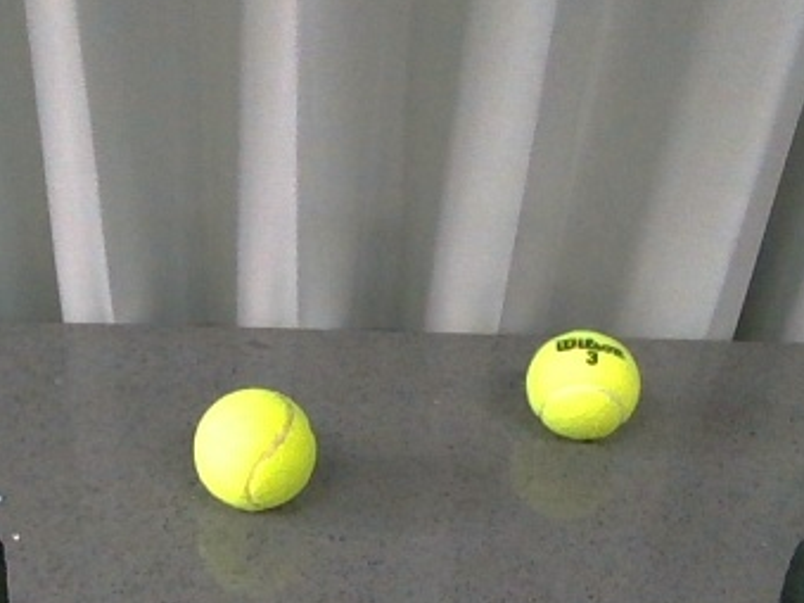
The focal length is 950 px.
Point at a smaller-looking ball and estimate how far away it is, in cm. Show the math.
Location: (582, 371)
Opposite edges: (527, 385), (639, 385)
Apparent size = 639 - 527 = 112 px
True size ≈ 6.7 cm
Depth = focal length * true size / apparent size = 950 * 6.7 / 112 = 56.8 cm
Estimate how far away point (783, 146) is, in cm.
63.5
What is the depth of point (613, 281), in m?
0.72
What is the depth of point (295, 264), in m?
0.69
